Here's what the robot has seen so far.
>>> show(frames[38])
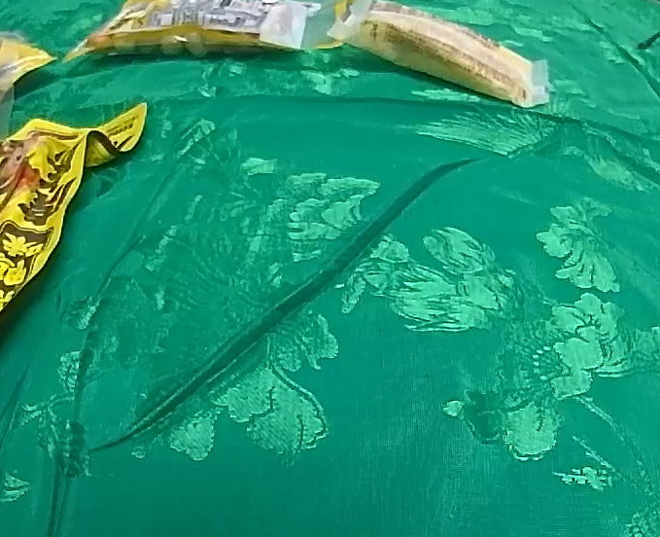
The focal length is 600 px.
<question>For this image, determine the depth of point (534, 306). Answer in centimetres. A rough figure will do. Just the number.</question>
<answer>16</answer>
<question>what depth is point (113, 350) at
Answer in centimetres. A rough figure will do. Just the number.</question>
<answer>15</answer>
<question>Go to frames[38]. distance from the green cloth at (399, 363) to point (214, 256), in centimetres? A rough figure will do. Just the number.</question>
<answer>6</answer>
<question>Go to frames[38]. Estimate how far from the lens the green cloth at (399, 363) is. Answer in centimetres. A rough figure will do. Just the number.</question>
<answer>15</answer>
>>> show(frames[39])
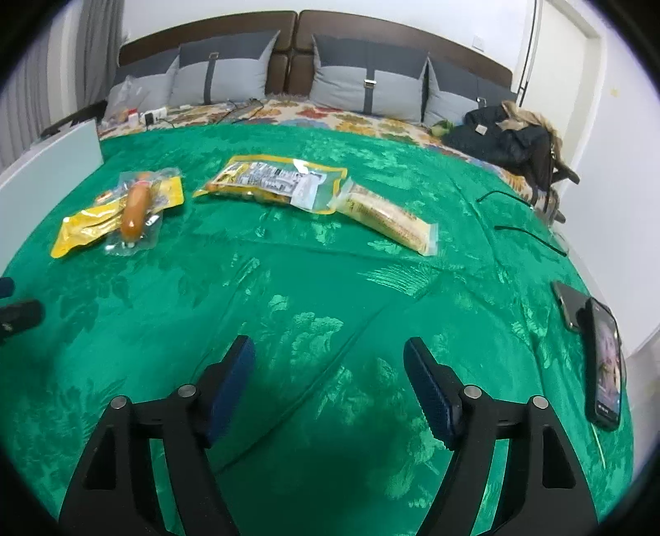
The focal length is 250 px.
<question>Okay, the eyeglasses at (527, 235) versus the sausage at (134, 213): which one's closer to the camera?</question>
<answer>sausage</answer>
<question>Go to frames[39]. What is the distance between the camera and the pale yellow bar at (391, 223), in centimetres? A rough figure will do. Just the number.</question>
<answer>21</answer>
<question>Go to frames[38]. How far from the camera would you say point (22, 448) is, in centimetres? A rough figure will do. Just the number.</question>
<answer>12</answer>
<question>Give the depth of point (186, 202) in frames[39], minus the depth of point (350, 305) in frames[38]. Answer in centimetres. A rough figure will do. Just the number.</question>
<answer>7</answer>
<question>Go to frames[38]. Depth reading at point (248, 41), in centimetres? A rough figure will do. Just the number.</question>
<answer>28</answer>
